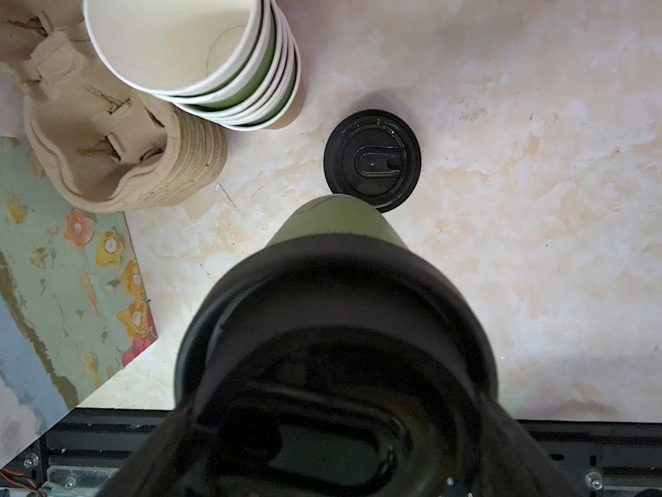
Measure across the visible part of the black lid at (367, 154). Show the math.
True span: about 8.9 cm
Opposite edges: (329, 139), (418, 176)
Span in the image = sqrt((418 - 329)^2 + (176 - 139)^2) = 96 px
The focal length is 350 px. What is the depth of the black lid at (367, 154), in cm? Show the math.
Depth = focal length * true span / span in the image = 350 * 8.9 / 96 = 32.4 cm
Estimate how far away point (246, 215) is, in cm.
37.4
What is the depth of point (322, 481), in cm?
8.2
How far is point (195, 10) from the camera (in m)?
0.227
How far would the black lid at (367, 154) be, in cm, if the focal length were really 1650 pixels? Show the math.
Depth = focal length * true span / span in the image = 1650 * 8.9 / 96 = 153.0 cm
